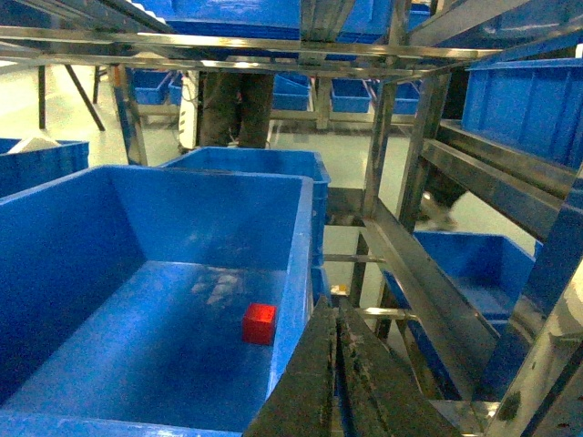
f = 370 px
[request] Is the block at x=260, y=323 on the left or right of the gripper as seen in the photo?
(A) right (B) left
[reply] (B) left
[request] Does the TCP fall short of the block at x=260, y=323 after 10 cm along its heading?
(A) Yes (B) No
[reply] (A) Yes
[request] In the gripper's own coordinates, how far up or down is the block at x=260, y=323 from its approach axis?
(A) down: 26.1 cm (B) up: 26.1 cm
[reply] (A) down: 26.1 cm
